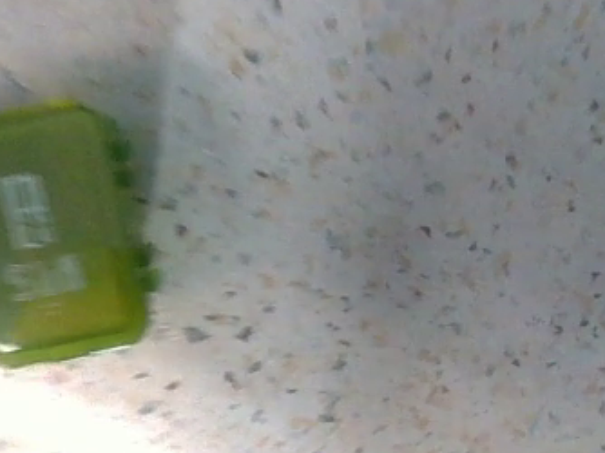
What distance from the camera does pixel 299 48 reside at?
5.24 inches

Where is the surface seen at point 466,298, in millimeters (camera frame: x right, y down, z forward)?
(32, 14, 142)

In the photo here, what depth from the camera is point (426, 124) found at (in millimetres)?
137

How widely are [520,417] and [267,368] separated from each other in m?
0.052

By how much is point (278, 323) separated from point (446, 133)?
4.9 centimetres

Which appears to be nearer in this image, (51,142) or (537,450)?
(51,142)

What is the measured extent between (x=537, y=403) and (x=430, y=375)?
0.074 feet

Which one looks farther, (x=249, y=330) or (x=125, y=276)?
(x=249, y=330)

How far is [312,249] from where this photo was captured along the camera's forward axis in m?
0.139

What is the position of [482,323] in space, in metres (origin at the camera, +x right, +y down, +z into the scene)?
(0.035, 0.019, 0.143)

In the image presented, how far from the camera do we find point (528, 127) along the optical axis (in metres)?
0.138

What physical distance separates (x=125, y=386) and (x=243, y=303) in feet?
0.097

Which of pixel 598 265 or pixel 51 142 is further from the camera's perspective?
pixel 598 265

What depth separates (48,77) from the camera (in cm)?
13.1

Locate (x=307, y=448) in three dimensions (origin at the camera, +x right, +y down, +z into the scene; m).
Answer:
(0.001, 0.046, 0.145)

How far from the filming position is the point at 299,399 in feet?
0.469

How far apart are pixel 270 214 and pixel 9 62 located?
0.057 m

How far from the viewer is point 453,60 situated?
0.135 m

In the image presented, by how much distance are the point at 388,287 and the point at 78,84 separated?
71 millimetres

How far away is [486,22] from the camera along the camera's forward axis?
0.135m

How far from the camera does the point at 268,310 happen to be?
0.459 ft
